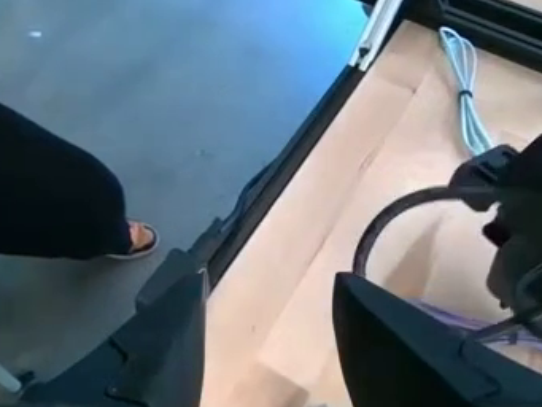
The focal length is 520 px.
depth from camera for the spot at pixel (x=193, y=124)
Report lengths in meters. 1.62 m.
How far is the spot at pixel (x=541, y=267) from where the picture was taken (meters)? 0.26 m.
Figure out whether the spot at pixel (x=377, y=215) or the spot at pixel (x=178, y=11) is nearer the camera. The spot at pixel (x=377, y=215).
